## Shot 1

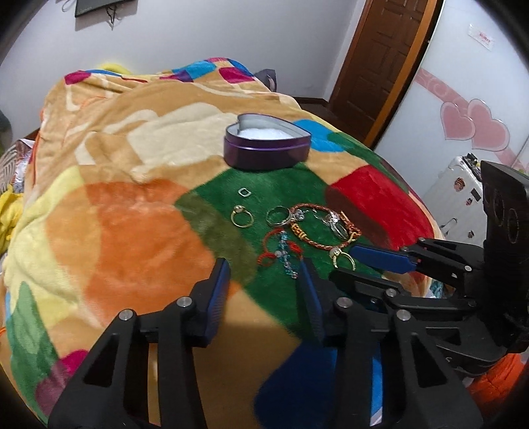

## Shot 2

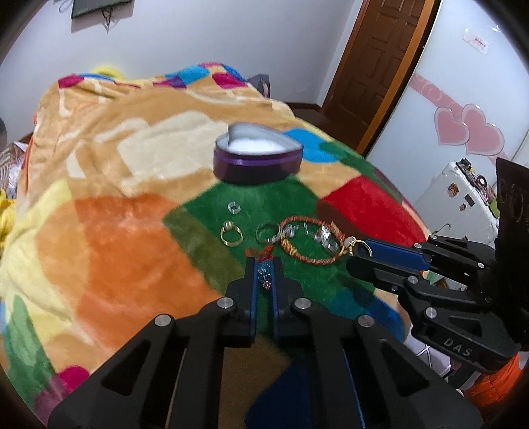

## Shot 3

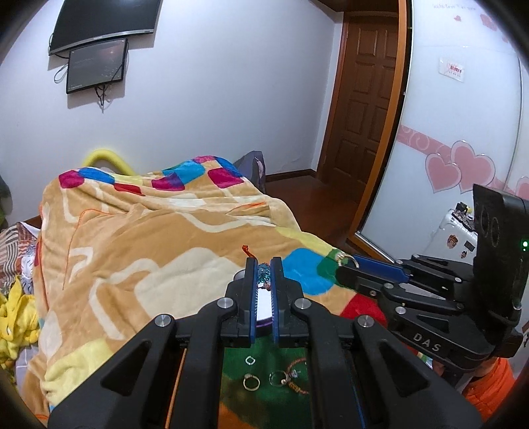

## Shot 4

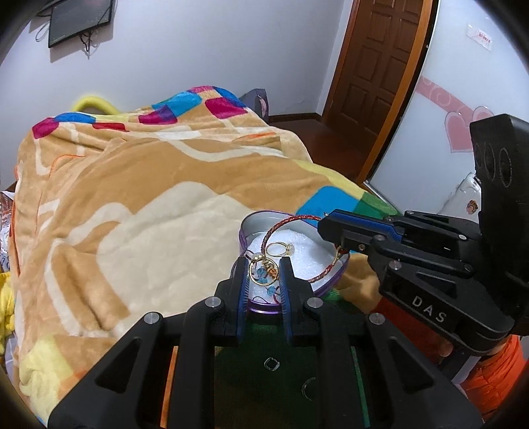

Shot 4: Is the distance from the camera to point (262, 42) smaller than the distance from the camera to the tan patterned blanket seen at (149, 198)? No
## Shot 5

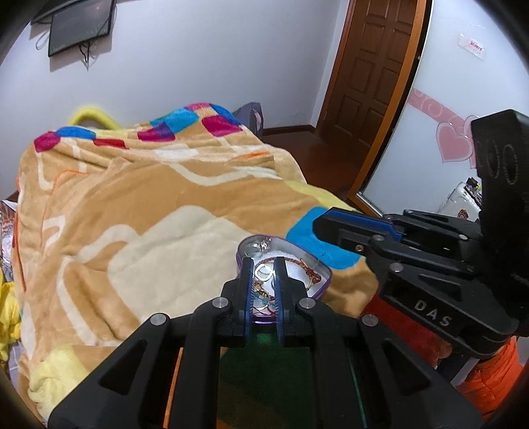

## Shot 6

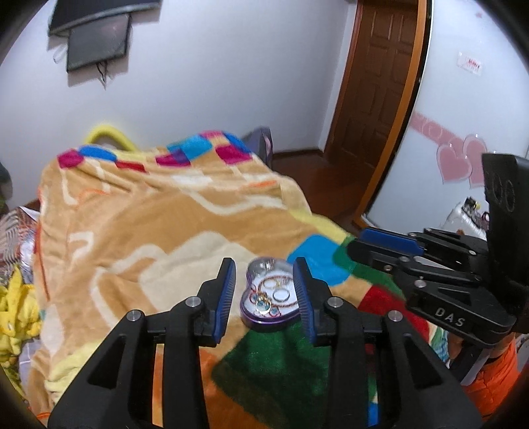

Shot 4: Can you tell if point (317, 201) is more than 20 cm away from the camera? Yes
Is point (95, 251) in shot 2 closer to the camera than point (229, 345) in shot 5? No
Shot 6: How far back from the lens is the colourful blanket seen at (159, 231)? Roughly 29.3 cm
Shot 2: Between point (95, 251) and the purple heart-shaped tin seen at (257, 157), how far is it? Roughly 16.0 cm
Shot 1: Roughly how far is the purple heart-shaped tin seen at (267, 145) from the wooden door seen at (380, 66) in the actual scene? Roughly 191.6 cm
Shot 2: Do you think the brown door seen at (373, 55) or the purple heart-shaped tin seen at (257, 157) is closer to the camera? The purple heart-shaped tin
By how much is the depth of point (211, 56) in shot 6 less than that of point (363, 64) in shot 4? 27.7 cm
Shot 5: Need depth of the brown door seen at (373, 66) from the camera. Roughly 121.4 cm
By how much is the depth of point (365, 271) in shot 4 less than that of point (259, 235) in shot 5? 4.1 cm
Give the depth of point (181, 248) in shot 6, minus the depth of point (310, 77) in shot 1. -135.6 cm
